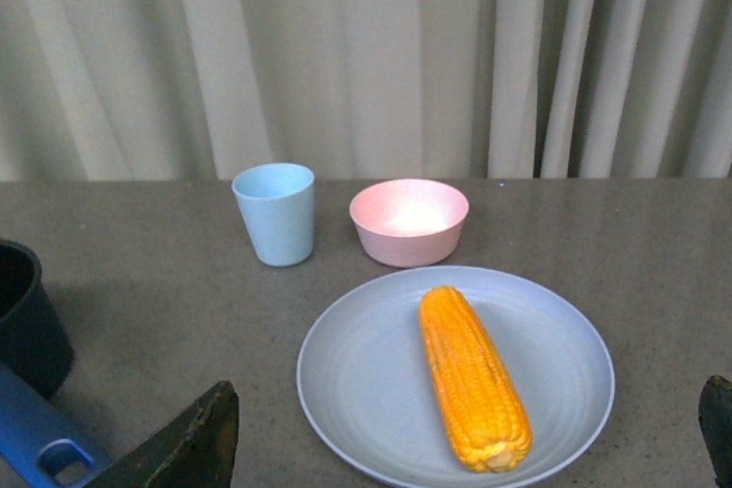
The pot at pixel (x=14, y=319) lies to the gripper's left.
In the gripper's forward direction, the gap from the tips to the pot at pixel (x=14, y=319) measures 9 inches.
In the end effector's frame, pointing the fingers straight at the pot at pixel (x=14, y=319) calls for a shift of 11 inches to the left and 5 inches down.
